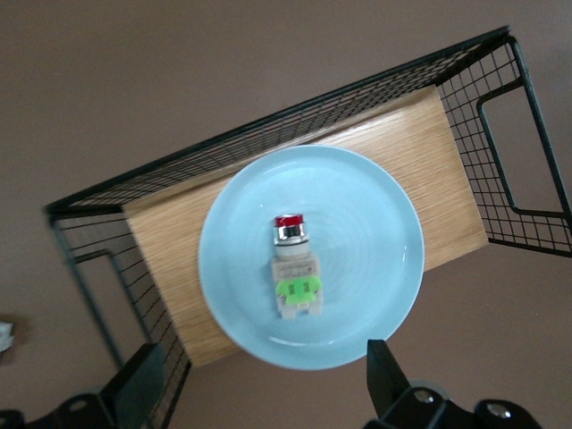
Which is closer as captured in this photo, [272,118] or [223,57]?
[272,118]

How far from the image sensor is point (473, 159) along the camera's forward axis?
0.470 m

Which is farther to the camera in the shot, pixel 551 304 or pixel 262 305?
pixel 551 304

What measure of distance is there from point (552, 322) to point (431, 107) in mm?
414

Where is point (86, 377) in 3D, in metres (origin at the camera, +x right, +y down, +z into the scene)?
(-0.263, 0.207, 0.446)

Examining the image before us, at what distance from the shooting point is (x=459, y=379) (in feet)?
1.608

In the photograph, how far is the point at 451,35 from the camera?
1.494 feet

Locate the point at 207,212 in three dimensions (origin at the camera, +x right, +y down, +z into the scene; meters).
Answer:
(-0.066, -0.005, 0.283)

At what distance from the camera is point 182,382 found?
11.75 inches

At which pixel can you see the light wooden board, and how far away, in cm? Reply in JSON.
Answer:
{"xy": [407, 134], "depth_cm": 28.9}

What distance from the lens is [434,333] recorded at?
0.482 metres

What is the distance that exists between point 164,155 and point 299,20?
0.794ft

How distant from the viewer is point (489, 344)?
0.490m

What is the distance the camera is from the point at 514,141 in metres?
0.473

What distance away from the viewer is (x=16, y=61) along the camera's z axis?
1.351 feet

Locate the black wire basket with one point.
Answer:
(500,144)

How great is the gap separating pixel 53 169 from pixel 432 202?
43.6cm

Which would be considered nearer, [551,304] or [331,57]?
[331,57]

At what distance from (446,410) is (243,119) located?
399mm
